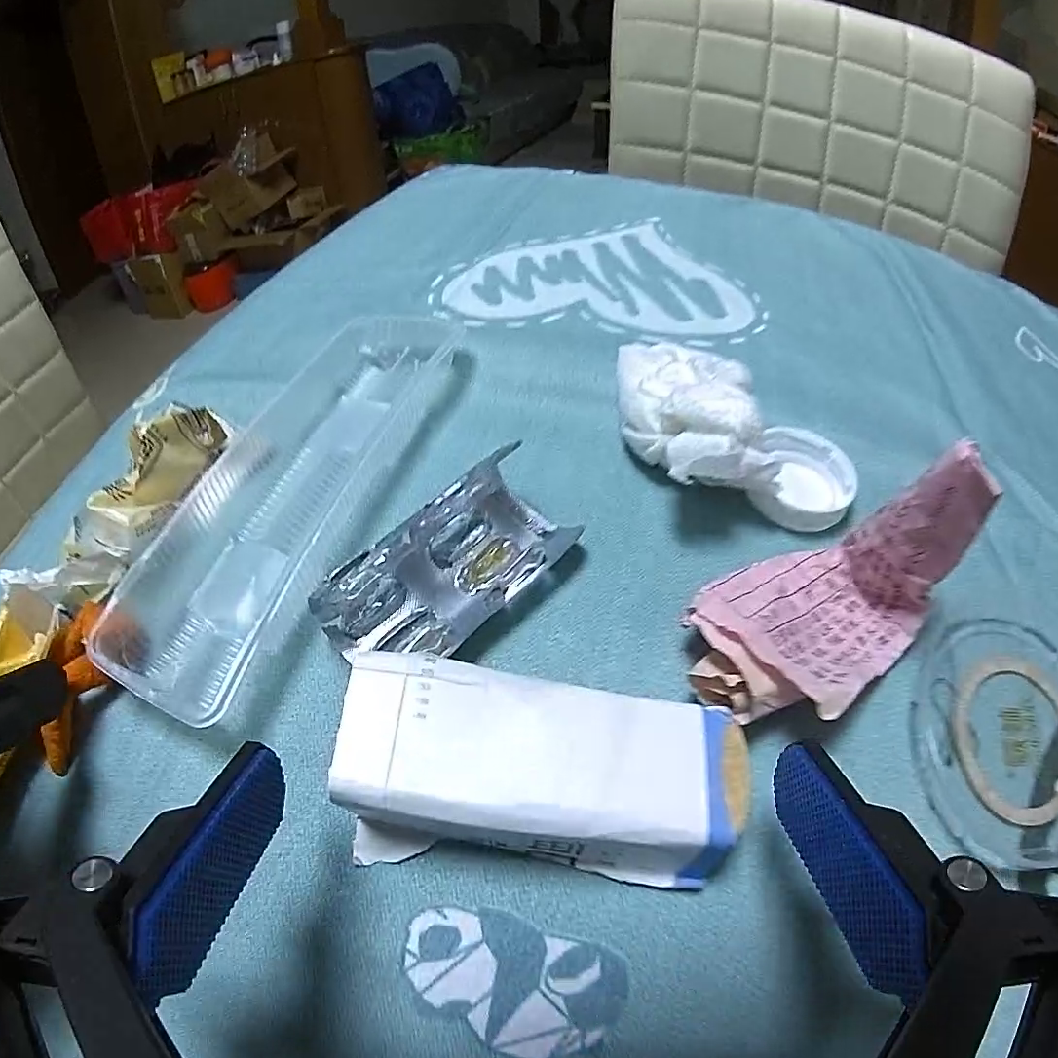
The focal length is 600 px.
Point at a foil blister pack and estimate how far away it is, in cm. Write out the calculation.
Pixel: (453, 567)
Opposite edges: (343, 649), (533, 509)
Size in pixels = sqrt((533 - 343)^2 + (649 - 509)^2) = 236 px
Actual size: about 7.0 cm
Distance = focal length * actual size / size in pixels = 600 * 7.0 / 236 = 17.8 cm
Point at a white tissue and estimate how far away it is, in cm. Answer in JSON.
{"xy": [687, 411], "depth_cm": 17.1}
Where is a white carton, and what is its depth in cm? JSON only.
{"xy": [540, 771], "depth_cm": 11.3}
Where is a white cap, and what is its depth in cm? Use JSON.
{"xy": [808, 475], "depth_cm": 17.9}
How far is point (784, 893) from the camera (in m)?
0.119
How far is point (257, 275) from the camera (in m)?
1.848
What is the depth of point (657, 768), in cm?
11.5
